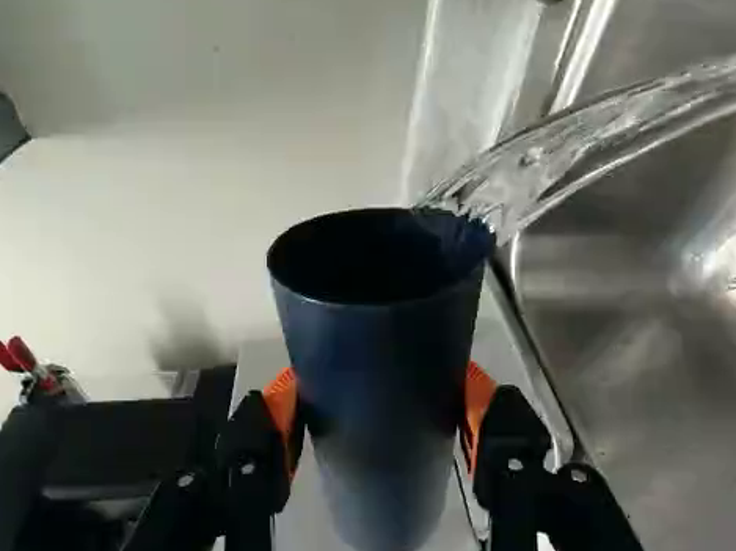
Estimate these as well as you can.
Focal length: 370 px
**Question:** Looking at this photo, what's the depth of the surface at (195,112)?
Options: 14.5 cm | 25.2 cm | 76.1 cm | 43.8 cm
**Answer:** 43.8 cm

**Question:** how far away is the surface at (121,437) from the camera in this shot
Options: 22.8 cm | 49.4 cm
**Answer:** 49.4 cm

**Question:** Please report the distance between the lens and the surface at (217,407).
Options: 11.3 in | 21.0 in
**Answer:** 21.0 in

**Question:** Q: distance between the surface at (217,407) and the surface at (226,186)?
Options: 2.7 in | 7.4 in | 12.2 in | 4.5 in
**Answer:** 12.2 in

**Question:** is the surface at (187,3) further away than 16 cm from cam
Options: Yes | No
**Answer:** Yes

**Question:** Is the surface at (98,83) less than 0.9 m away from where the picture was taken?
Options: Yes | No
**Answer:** Yes

